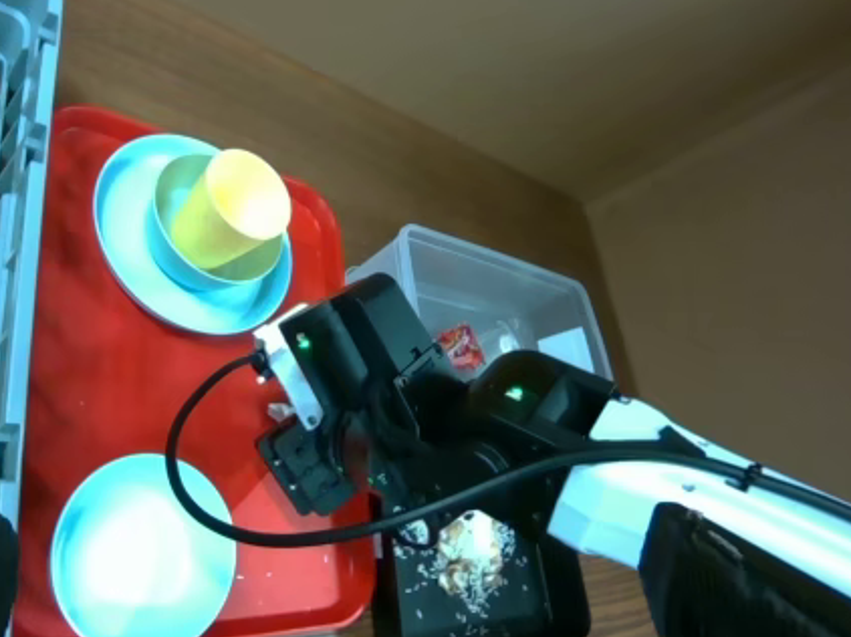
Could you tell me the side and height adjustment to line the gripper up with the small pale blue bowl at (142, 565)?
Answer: Correction is 0.121m to the left and 0.265m down.
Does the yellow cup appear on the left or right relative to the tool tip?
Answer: Confirmed: left.
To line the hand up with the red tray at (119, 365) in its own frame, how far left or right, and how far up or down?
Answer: It's 0.153m to the left and 0.177m down.
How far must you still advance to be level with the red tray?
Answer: Roughly 0.338m.
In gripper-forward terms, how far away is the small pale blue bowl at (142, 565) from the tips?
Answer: Estimated 0.234m.
